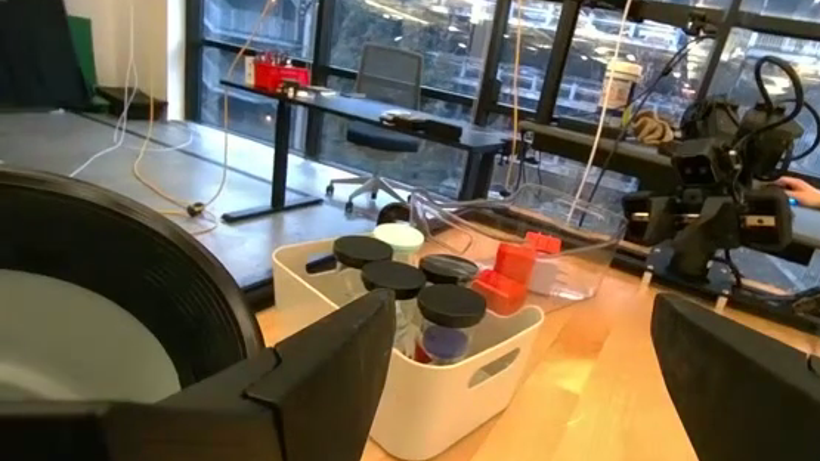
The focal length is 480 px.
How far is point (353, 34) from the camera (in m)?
3.83
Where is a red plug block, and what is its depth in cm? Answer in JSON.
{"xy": [547, 244], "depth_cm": 61.6}
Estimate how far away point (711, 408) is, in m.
0.08
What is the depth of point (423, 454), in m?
0.31
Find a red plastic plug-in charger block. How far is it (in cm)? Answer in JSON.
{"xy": [513, 254], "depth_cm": 56.4}
